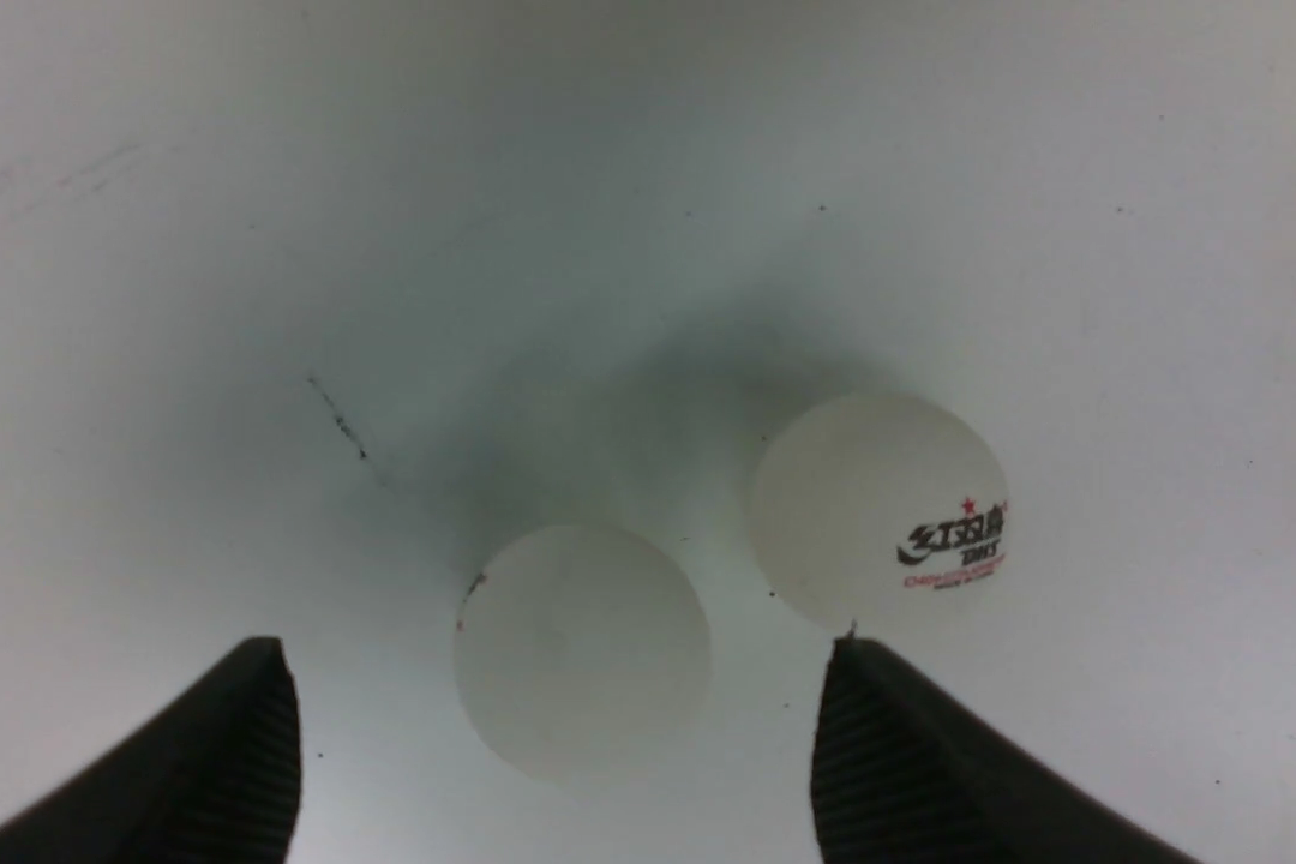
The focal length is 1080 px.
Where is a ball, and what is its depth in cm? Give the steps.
Position in the image: (876, 514)
Opposite edges: (749, 502), (1006, 527)
Size in pixels = √((1006 − 749)² + (527 − 502)²) = 258 px
Real size ≈ 3.8 cm
Distance from the camera = focal length × real size ÷ size in pixels = 1080 × 3.8 ÷ 258 = 15.9 cm
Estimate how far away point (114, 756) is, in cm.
8.9
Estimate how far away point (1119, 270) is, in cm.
20.7
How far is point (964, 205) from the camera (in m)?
0.202
